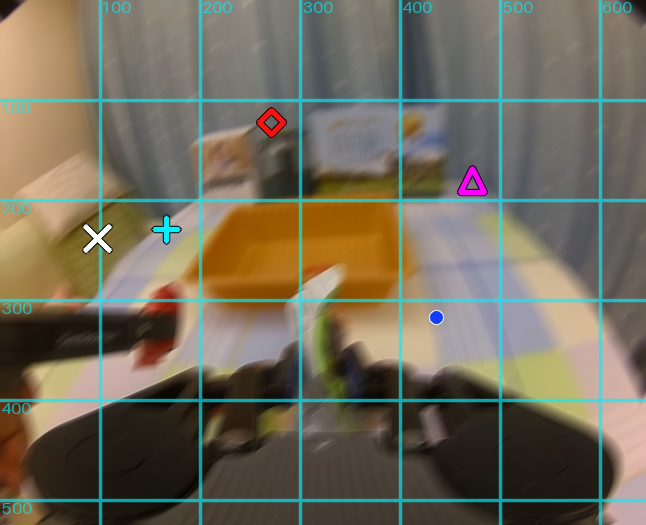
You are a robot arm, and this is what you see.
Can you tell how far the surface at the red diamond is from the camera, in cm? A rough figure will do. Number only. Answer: 87
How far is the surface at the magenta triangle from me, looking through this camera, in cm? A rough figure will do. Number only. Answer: 74
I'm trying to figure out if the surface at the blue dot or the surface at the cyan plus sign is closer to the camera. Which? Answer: surface at the blue dot
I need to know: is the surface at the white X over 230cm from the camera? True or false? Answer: false
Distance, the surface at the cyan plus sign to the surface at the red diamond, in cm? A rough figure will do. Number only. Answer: 49
